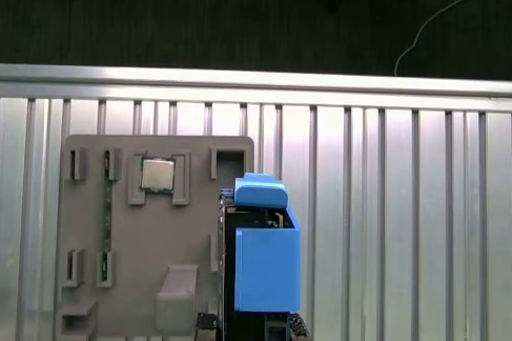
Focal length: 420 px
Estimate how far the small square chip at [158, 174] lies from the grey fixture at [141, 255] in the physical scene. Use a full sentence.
A straight line from the grey fixture at [141, 255] to the small square chip at [158, 174] would be 3.5 inches long.
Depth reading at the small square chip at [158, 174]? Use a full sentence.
The camera is separated from the small square chip at [158, 174] by 17.4 inches.
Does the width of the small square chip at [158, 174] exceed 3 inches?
No.
